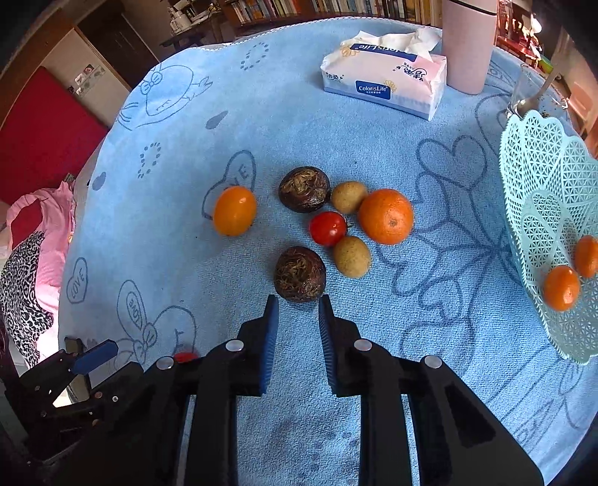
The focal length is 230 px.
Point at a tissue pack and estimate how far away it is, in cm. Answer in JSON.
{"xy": [385, 80], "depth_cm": 16.6}
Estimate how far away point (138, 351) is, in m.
0.19
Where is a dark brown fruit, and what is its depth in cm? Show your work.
Pixel: (300, 274)
Edges: (299, 246), (299, 303)
Size in the image = 303 - 246 = 57 px
Real size ≈ 3.9 cm
Depth = focal length · real size / size in the image = 230 · 3.9 / 57 = 15.7 cm
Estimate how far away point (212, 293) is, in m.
0.19
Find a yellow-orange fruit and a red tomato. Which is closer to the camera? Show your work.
Yellow-orange fruit: at (234, 210), depth ≈ 17.9 cm
Red tomato: at (328, 228), depth ≈ 15.9 cm
Comparison: 15.9 < 17.9
Answer: red tomato
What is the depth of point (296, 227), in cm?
18.7
